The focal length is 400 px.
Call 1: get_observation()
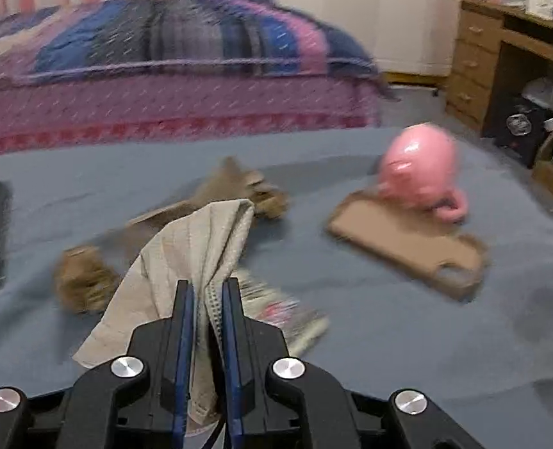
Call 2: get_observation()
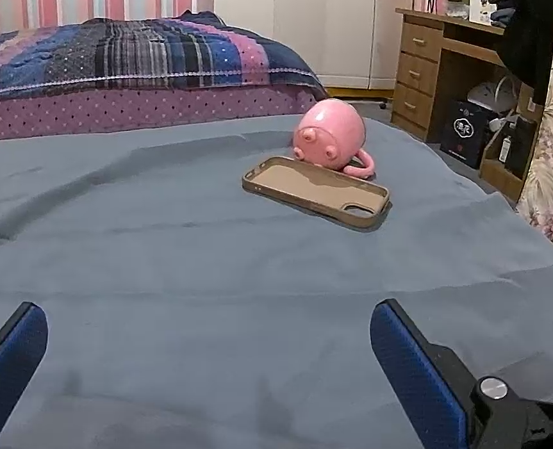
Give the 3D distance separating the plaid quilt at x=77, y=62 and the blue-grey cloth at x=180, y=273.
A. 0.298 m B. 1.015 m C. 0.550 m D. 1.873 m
B. 1.015 m
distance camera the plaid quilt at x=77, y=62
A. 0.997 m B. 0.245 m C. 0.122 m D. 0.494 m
A. 0.997 m
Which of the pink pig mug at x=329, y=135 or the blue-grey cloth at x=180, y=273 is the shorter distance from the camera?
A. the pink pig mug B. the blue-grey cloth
B. the blue-grey cloth
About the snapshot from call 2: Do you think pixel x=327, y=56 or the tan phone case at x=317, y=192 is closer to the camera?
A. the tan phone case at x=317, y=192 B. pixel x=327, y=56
A. the tan phone case at x=317, y=192
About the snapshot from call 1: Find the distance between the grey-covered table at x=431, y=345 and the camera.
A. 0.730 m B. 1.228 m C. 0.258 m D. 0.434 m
C. 0.258 m
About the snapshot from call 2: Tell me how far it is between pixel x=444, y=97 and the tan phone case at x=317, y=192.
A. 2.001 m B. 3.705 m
A. 2.001 m
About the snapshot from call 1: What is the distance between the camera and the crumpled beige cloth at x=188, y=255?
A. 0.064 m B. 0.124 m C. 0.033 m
B. 0.124 m
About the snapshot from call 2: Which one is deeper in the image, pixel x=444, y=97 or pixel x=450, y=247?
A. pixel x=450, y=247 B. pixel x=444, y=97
B. pixel x=444, y=97
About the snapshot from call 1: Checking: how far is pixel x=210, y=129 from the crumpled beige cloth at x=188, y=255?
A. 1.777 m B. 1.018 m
B. 1.018 m
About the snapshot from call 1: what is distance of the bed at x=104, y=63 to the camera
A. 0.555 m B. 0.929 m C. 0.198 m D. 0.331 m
B. 0.929 m
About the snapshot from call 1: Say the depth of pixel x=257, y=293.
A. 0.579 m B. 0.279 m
B. 0.279 m
